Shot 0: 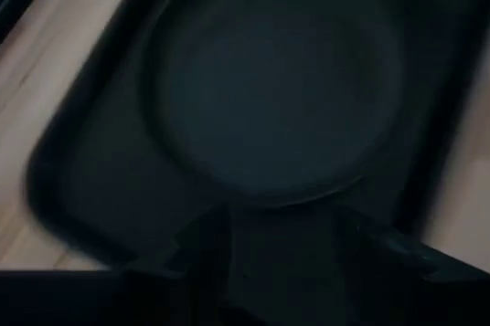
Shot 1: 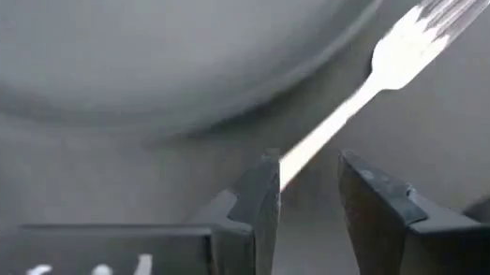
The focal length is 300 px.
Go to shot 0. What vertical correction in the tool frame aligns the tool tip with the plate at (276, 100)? Up by 1.8 cm
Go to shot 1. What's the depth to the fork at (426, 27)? About 14.8 cm
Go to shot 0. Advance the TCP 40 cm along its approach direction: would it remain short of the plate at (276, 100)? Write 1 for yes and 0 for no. 0
